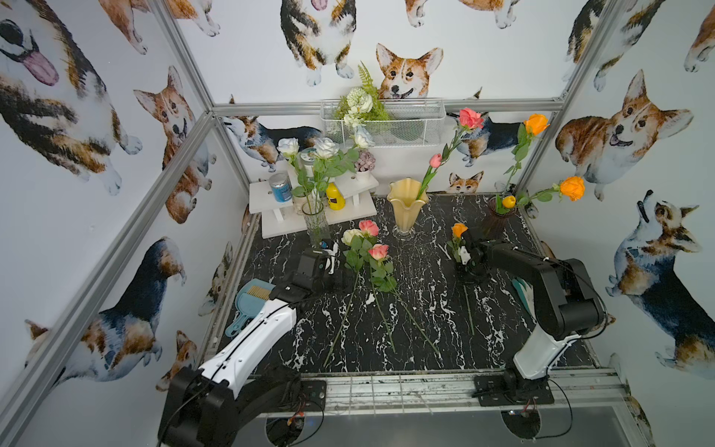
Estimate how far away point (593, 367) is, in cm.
81.4
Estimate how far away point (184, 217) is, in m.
0.81
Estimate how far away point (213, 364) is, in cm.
43.3
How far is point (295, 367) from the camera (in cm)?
80.4
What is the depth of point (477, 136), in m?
1.07
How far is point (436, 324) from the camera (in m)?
0.88
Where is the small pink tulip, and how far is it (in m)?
(434, 161), 0.887 m
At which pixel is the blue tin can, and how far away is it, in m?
(280, 183), 0.953 m
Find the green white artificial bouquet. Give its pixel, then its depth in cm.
(362, 104), 79.2 cm
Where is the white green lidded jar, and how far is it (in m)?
(307, 155), 0.919 m
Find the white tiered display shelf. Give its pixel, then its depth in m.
(347, 195), 1.039 m
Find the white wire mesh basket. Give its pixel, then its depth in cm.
(410, 123), 86.3 cm
